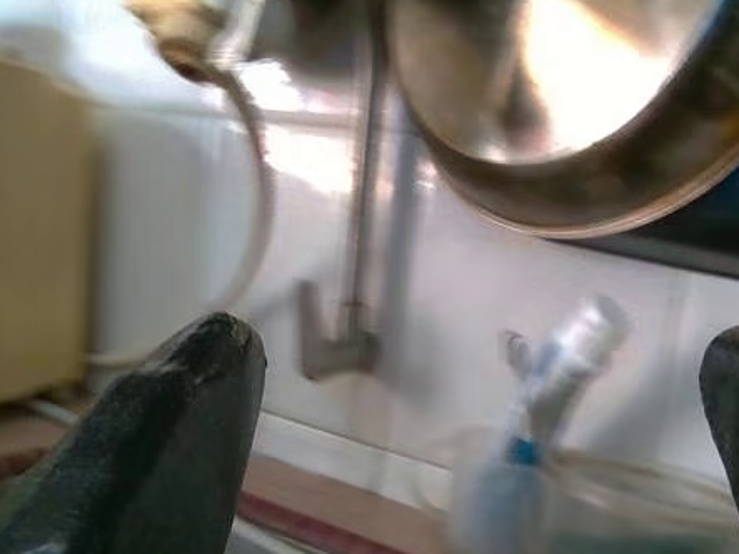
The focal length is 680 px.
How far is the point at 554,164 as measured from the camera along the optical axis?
1.146 feet

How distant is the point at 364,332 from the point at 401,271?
0.052m

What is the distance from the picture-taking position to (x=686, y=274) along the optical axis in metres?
0.391

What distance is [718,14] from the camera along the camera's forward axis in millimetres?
289

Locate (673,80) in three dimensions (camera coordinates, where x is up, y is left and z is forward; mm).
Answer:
(90, -139, 301)

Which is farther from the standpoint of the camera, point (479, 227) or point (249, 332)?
point (479, 227)

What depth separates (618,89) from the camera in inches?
12.66

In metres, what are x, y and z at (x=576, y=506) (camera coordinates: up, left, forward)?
(-0.113, -0.101, 0.317)

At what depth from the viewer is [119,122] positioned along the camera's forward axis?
63.1 centimetres

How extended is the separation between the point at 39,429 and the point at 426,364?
0.321m

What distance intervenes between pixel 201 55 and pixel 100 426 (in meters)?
0.278

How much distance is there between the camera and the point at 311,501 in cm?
48.5

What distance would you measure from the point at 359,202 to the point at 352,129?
69 mm

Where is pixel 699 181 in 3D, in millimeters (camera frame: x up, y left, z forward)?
(48, -166, 328)

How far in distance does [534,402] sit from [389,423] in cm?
16.0

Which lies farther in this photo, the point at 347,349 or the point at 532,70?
the point at 347,349

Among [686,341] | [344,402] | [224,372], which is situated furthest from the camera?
[344,402]

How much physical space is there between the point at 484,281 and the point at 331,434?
0.578 feet

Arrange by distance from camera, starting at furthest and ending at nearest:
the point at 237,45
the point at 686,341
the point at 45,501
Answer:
the point at 686,341 > the point at 237,45 > the point at 45,501

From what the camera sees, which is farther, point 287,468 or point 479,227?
point 287,468

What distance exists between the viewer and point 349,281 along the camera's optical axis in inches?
18.66

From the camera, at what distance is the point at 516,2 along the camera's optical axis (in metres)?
0.364

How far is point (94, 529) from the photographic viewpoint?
0.187ft
